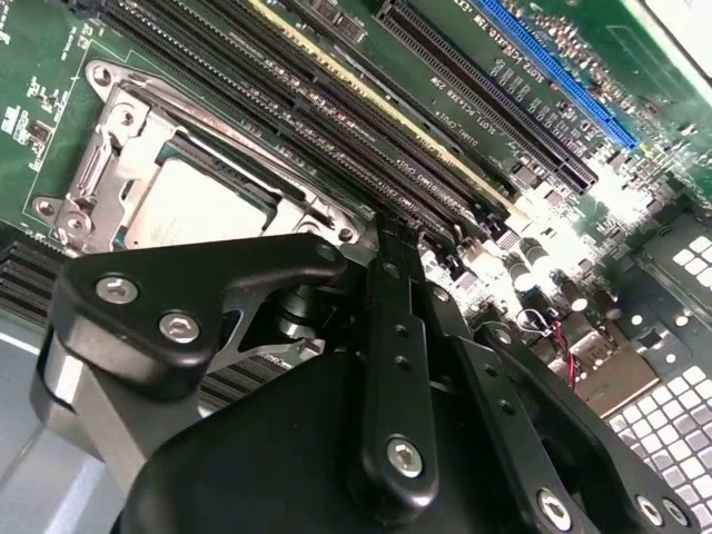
Which would the camera see as farther away: point <651, 493> or point <412, 297>?
Answer:
Out of point <651, 493> and point <412, 297>, the one further from the camera is point <412, 297>.
Find the distance between point <399, 166> and the camera. Give it in inches.
Answer:
The depth of point <399, 166> is 6.0 in.
Give me the range from the camera to point <240, 249>. Give it in inches.
Answer:
In camera coordinates, point <240, 249> has a depth of 3.9 in.
Between point <240, 507> and point <344, 31>, what's closest to the camera?
Answer:
Out of point <240, 507> and point <344, 31>, closest to the camera is point <240, 507>.
At what distance from the camera does point <358, 80> appear in inches?
Answer:
The estimated depth of point <358, 80> from the camera is 5.4 in.
